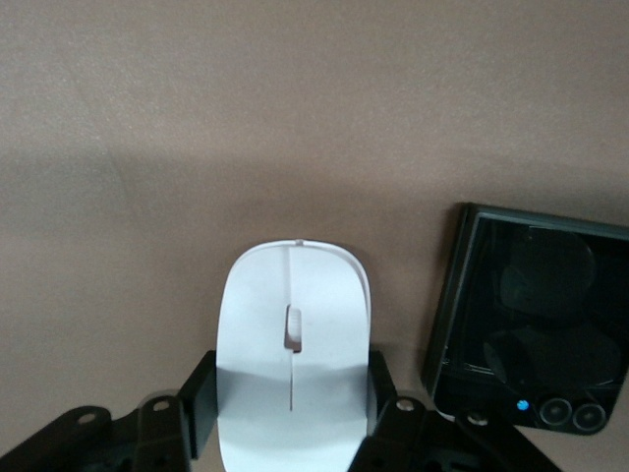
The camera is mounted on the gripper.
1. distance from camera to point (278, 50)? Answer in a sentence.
Seen from the camera, point (278, 50) lies at a depth of 5.3 inches.
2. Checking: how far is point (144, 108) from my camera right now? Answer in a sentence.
Point (144, 108) appears at a camera distance of 5.5 inches.
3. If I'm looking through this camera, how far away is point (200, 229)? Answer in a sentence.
Relative to the camera, point (200, 229) sits at a depth of 5.8 inches.
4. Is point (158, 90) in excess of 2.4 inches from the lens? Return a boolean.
true
